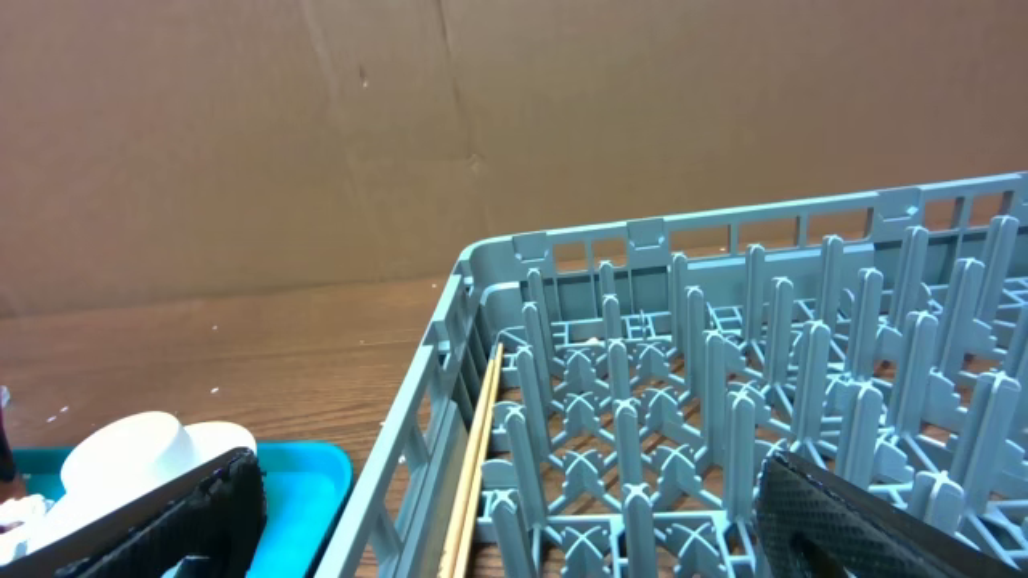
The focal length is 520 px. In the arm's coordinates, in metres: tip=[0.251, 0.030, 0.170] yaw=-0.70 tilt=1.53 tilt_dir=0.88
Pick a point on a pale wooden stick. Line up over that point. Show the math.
Pale wooden stick: pixel (487, 395)
Spot straight below the gripper: below the image
Gap right in the image ≈ -0.043 m
Gap up in the image ≈ 0.223 m
Image right, in the arm's axes = (cos(yaw), sin(yaw)) = (cos(-0.70), sin(-0.70)) = (0.765, -0.644)
Image up, in the arm's axes = (-sin(yaw), cos(yaw)) = (0.644, 0.765)
Move = gap right · image right + gap up · image up = -0.043 · (0.765, -0.644) + 0.223 · (0.644, 0.765) = (0.111, 0.198) m
New position = tip + move = (0.251, 0.030) + (0.111, 0.198) = (0.362, 0.228) m
Length of the move = √(0.111² + 0.198²) = 0.227 m
Already lined up (within 0.02 m)? 0.227 ≥ 0.02, so no
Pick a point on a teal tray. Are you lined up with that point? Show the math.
Teal tray: pixel (309, 480)
Spot straight below the gripper: below the image
Gap right in the image ≈ -0.176 m
Gap up in the image ≈ 0.196 m
Image right, in the arm's axes = (cos(yaw), sin(yaw)) = (cos(-0.70), sin(-0.70)) = (0.765, -0.644)
Image up, in the arm's axes = (-sin(yaw), cos(yaw)) = (0.644, 0.765)
Move = gap right · image right + gap up · image up = -0.176 · (0.765, -0.644) + 0.196 · (0.644, 0.765) = (-0.008, 0.263) m
New position = tip + move = (0.251, 0.030) + (-0.008, 0.263) = (0.243, 0.293) m
Length of the move = √((-0.008)² + 0.263²) = 0.263 m
Lined up (within 0.02 m)? 0.263 ≥ 0.02, so no
